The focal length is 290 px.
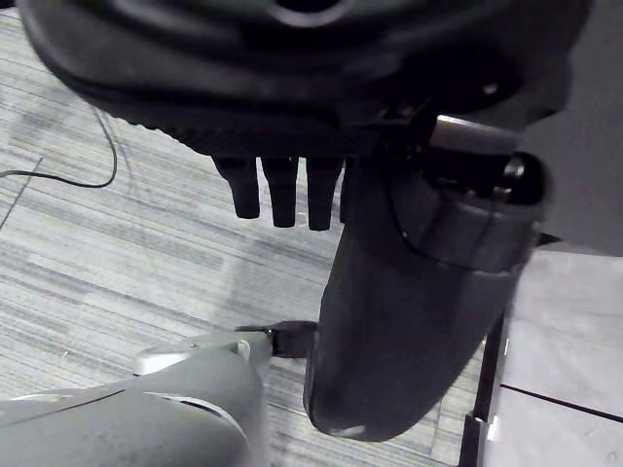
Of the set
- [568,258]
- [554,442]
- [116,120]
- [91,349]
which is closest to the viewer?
[554,442]

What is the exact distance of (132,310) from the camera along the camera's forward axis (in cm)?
60.4

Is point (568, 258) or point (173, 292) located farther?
point (173, 292)

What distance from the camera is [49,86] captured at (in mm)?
685

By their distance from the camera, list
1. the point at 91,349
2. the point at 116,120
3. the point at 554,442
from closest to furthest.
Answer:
1. the point at 554,442
2. the point at 91,349
3. the point at 116,120

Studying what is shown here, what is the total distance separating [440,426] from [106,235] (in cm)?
81.4

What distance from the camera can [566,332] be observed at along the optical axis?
47.2cm

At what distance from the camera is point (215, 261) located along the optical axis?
2.077 ft

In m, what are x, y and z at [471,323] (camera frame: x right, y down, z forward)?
(0.034, 0.018, 0.068)

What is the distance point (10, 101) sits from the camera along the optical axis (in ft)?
2.210

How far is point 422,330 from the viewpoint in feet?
0.230

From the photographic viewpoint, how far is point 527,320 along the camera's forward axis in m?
0.556

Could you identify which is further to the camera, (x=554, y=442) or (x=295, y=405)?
(x=295, y=405)

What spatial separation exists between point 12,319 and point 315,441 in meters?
0.673

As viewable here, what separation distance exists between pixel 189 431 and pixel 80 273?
0.660 m

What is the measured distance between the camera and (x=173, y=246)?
634 millimetres

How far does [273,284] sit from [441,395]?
1.855 feet

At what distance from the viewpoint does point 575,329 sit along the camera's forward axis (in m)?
0.458

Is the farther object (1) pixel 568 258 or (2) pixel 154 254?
(2) pixel 154 254

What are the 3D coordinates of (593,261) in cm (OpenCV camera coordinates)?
(43.1, 2.6, 46.5)

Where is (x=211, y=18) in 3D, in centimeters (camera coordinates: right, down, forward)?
(-1.7, -3.3, 4.3)

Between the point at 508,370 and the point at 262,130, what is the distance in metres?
0.675

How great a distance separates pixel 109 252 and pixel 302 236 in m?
0.411
